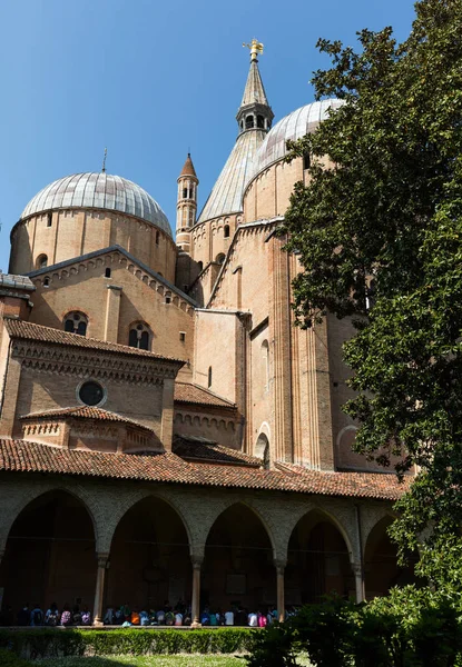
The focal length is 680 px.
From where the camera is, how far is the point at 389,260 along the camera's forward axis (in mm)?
14578

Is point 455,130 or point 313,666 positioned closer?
point 313,666

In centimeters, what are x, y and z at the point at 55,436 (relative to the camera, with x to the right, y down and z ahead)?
(-504, 295, 1947)

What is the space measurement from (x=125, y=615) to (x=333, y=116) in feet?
46.3

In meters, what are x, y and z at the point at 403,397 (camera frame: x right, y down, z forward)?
(3.56, 1.32, 14.04)

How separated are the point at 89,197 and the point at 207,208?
10.7m

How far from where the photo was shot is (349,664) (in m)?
7.59

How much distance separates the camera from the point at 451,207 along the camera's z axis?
42.8ft

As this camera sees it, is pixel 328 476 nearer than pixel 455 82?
No

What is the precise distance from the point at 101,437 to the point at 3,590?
5222 mm

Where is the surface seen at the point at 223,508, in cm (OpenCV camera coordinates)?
(-22, 486, 1884)

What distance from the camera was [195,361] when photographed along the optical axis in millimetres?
30219

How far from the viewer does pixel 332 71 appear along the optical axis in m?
16.6

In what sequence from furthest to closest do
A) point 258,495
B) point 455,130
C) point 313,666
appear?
point 258,495
point 455,130
point 313,666

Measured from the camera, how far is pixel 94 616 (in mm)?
16781

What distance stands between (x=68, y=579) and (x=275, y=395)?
9.21 meters

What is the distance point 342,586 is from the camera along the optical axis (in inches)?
859

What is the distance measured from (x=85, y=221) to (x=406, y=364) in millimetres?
25840

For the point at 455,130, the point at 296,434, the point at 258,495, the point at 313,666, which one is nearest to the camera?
the point at 313,666

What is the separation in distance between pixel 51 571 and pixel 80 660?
20.5ft

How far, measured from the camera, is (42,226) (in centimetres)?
3597

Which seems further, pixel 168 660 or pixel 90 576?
pixel 90 576

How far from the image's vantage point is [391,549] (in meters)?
23.0
